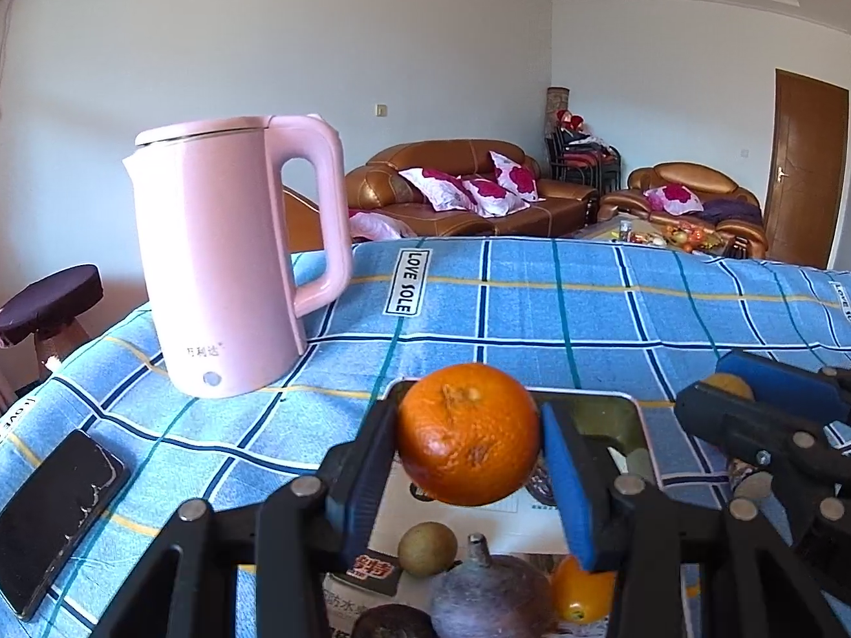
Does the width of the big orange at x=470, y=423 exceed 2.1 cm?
Yes
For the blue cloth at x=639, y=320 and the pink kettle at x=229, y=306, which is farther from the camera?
The blue cloth
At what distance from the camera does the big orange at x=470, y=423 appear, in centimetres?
10.6 cm
